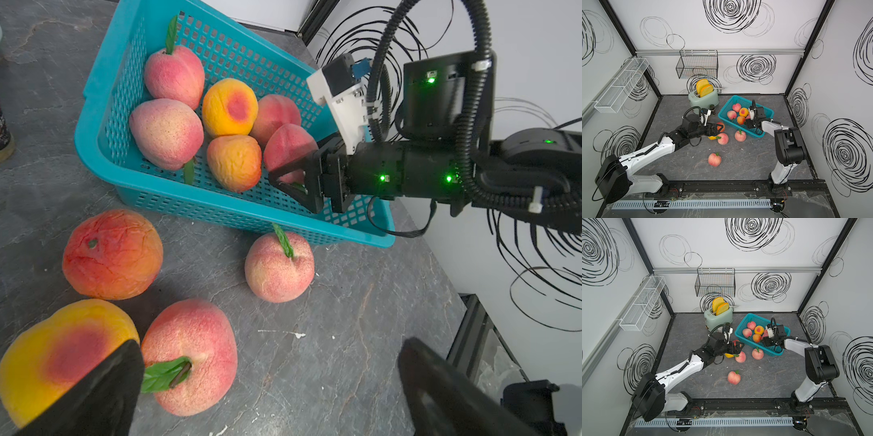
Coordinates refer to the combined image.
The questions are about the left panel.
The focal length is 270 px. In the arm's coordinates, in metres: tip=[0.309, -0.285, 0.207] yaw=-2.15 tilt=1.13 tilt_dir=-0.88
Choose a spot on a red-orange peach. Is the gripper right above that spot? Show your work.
Red-orange peach: at (111, 254)
Where the gripper would land: (165, 368)
Error right in the picture ≈ -0.057 m
Error up in the picture ≈ 0.068 m
Picture right, in the arm's axes = (cos(yaw), sin(yaw)) = (cos(-2.15), sin(-2.15)) = (-0.547, -0.837)
Picture up, in the arm's axes = (-sin(yaw), cos(yaw)) = (0.837, -0.547)
Move = error right × picture right + error up × picture up = -0.057 × (-0.547, -0.837) + 0.068 × (0.837, -0.547) = (0.088, 0.011) m
New position = tip + move = (0.309, -0.285) + (0.088, 0.011) = (0.397, -0.274) m
Distance to move = √(0.088² + 0.011²) = 0.089 m
Lined up (within 0.02 m)? 0.089 ≥ 0.02, so no
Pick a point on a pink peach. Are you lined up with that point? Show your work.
Pink peach: at (290, 145)
Where the gripper would land: (165, 368)
Error right in the picture ≈ 0.095 m
Error up in the picture ≈ 0.222 m
Picture right, in the arm's axes = (cos(yaw), sin(yaw)) = (cos(-2.15), sin(-2.15)) = (-0.547, -0.837)
Picture up, in the arm's axes = (-sin(yaw), cos(yaw)) = (0.837, -0.547)
Move = error right × picture right + error up × picture up = 0.095 × (-0.547, -0.837) + 0.222 × (0.837, -0.547) = (0.134, -0.201) m
New position = tip + move = (0.309, -0.285) + (0.134, -0.201) = (0.443, -0.486) m
Distance to move = √(0.134² + (-0.201)²) = 0.242 m
Lined up (within 0.02 m)? 0.242 ≥ 0.02, so no
